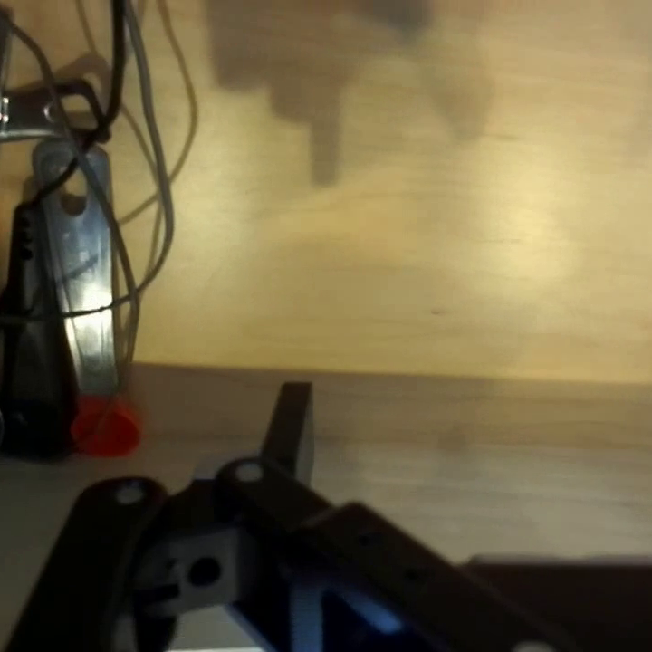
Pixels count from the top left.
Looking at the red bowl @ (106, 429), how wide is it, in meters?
about 0.023 m
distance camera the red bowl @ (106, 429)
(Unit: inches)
about 9.1 in
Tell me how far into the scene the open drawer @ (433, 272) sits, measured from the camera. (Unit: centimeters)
about 22.6 cm
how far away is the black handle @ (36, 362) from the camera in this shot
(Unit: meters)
about 0.212 m
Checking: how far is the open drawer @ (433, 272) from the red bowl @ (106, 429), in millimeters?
about 126 mm
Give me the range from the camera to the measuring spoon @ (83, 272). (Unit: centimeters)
about 20.4 cm
